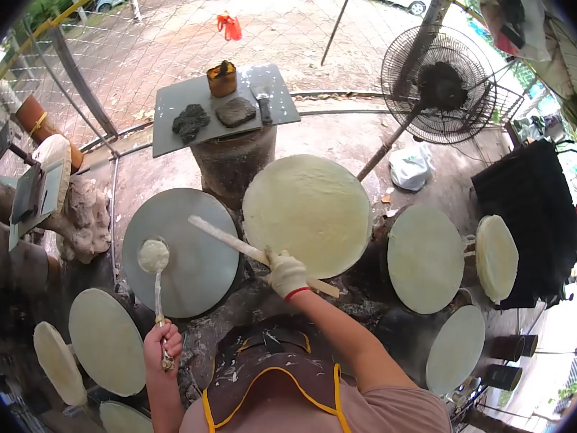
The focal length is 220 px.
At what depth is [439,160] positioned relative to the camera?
190.7cm

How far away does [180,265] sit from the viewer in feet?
1.869

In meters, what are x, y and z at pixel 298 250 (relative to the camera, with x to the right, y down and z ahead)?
(0.029, 0.096, 0.621)

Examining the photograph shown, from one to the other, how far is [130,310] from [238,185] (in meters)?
0.648

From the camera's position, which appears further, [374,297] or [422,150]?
[422,150]

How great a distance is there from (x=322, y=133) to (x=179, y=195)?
144.8 cm

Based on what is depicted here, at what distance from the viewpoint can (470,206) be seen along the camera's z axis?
181.9 centimetres

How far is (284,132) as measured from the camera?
5.649 feet

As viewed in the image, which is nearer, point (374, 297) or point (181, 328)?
point (374, 297)

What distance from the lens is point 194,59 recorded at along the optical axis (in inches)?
88.43

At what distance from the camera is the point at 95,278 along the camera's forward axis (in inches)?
41.77

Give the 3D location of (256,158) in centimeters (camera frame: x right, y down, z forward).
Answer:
(-11.8, -21.2, 79.2)

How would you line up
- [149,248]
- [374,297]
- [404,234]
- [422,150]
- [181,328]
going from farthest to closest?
[422,150], [181,328], [374,297], [404,234], [149,248]

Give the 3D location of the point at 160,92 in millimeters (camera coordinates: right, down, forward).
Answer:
(-487, -475, 640)

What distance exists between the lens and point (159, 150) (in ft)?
1.866

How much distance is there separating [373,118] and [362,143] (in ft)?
1.426

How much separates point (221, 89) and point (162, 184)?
114.8 centimetres

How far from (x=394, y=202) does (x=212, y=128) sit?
5.078 feet

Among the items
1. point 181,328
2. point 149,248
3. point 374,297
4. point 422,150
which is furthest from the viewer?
point 422,150

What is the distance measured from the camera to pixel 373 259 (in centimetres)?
74.0

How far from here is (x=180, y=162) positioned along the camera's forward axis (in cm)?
155.0

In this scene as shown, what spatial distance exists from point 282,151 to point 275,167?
3.557ft

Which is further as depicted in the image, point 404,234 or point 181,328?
point 181,328
